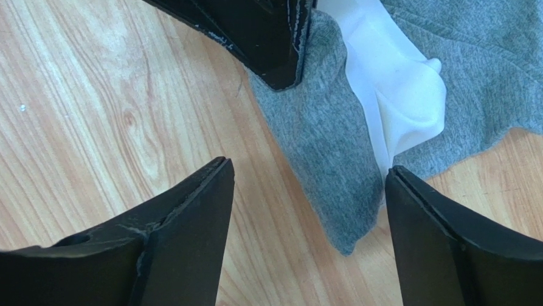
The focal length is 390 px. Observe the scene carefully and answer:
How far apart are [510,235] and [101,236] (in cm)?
8.5

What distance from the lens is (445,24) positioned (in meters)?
0.167

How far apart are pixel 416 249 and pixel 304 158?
0.159 ft

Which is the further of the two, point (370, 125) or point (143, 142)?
point (143, 142)

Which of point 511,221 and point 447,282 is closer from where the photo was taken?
point 447,282

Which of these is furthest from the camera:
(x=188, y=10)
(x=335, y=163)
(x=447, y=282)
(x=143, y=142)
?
(x=143, y=142)

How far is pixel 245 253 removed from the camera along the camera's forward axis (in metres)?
0.184

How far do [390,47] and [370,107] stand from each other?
3.2 cm

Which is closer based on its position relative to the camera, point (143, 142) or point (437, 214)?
point (437, 214)

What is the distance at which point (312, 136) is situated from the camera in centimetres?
13.2

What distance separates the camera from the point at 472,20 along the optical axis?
0.166 m

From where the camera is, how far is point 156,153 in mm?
176

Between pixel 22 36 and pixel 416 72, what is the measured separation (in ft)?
0.535

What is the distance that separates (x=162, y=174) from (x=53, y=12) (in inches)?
3.14

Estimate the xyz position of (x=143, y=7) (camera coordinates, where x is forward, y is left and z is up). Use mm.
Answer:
(168, 54, 62)

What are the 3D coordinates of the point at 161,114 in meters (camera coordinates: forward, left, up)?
(0.174, 0.047, 0.017)

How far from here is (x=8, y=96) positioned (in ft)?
0.556

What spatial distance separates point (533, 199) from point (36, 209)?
23.3 cm

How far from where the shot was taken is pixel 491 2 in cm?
16.3

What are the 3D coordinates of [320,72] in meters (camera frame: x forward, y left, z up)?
(0.128, -0.016, 0.027)

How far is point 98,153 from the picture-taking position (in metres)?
0.174

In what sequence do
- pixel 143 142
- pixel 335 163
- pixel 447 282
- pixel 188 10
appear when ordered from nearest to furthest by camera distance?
pixel 447 282 < pixel 188 10 < pixel 335 163 < pixel 143 142

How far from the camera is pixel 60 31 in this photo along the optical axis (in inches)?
6.59
